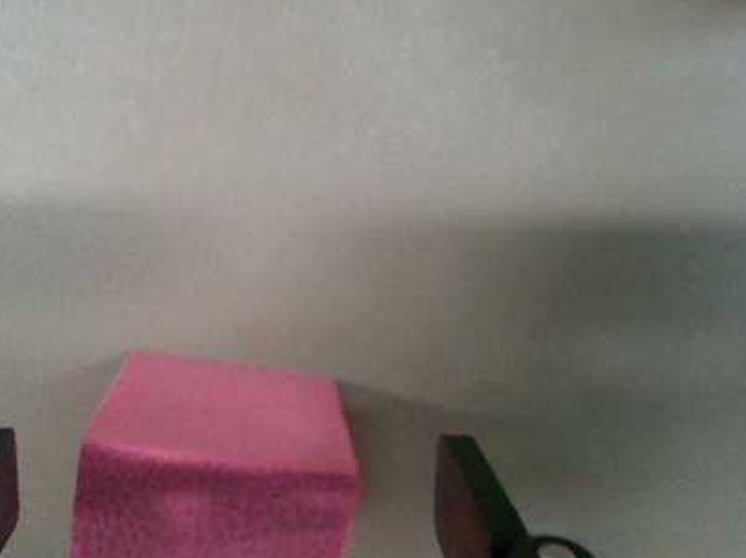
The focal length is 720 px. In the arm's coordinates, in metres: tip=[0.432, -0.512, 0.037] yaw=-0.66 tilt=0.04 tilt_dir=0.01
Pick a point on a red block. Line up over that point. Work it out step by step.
Red block: pixel (214, 490)
Going straight down, the gripper lands at: (228, 471)
Gap right in the image ≈ -0.002 m
Gap up in the image ≈ 0.002 m
Image right, in the arm's axes = (cos(yaw), sin(yaw)) = (cos(-0.66), sin(-0.66)) = (0.790, -0.613)
Image up, in the arm's axes = (-sin(yaw), cos(yaw)) = (0.613, 0.790)
Move = gap right * image right + gap up * image up = -0.002 * (0.790, -0.613) + 0.002 * (0.613, 0.790) = (0.000, 0.003) m
Goal = tip + move = (0.432, -0.512) + (0.000, 0.003) = (0.432, -0.509) m
Distance to move = sqrt(0.000^2 + 0.003^2) = 0.003 m
Lined up already (within 0.02 m)? 0.003 < 0.02, so yes
